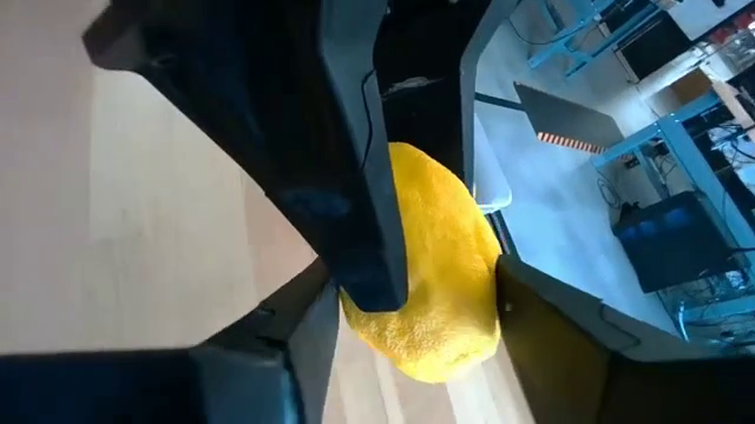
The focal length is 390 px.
the lemon at 439,335 offset left or right	right by 0.5 centimeters
